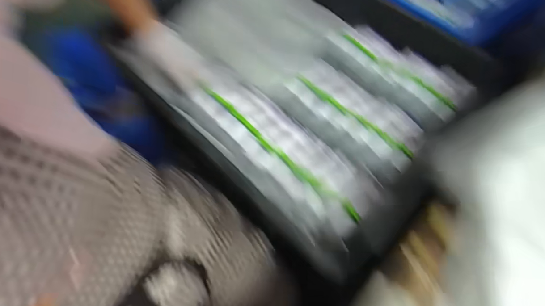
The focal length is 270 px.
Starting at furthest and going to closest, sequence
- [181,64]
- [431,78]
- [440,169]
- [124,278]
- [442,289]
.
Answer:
[431,78] > [181,64] > [440,169] > [124,278] > [442,289]

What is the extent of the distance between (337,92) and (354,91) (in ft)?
0.10

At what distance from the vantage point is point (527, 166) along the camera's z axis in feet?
1.06

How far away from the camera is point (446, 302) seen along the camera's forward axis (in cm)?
25.8

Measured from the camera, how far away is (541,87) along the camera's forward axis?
379 mm

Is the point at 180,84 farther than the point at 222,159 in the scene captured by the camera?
Yes

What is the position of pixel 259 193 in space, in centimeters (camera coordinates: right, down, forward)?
(-1.8, 5.4, 37.2)

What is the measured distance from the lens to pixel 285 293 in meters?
0.41

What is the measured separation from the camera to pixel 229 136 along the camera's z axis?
47.9 cm

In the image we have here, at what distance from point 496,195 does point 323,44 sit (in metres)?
0.40

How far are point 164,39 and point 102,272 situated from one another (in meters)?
0.37

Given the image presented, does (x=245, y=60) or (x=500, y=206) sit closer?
(x=500, y=206)

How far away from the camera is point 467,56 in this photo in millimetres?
498

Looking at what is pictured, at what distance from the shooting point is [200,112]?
50.1cm

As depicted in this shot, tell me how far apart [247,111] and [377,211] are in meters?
0.28

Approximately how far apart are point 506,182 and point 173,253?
16.18 inches

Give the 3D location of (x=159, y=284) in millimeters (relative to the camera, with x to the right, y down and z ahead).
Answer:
(-144, 168, 351)

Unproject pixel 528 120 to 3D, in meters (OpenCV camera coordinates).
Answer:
(0.329, -0.042, 0.351)

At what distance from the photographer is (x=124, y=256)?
302 millimetres

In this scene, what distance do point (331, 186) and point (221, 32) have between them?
1.346ft

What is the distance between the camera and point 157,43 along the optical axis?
0.46 meters

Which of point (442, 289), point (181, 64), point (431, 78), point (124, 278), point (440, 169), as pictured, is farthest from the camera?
point (431, 78)

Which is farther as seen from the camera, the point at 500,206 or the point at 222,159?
the point at 222,159
